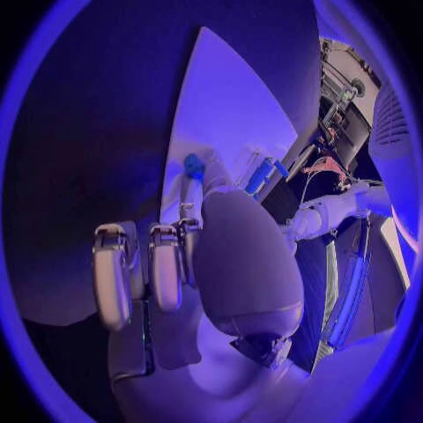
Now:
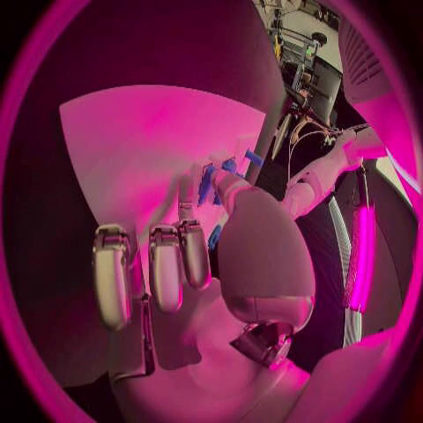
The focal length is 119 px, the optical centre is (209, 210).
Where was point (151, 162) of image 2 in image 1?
[226, 123]
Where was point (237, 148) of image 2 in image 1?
[271, 153]
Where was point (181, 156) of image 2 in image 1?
[242, 134]
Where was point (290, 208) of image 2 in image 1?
[298, 227]
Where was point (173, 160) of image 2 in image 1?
[237, 133]
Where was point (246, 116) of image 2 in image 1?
[286, 130]
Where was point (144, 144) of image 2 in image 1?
[229, 105]
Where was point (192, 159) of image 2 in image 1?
[246, 142]
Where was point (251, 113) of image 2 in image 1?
[289, 128]
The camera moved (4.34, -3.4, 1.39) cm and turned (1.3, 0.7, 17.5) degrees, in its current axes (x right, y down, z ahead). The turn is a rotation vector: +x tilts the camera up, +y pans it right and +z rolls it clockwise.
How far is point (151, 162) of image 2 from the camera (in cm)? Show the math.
Same point in image 1: (226, 123)
Lens distortion: too large to triangulate
Depth by eye ≈ 8.9 cm
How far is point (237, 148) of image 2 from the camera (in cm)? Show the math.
Same point in image 1: (271, 153)
Lens distortion: too large to triangulate
Depth by eye ≈ 22.3 cm
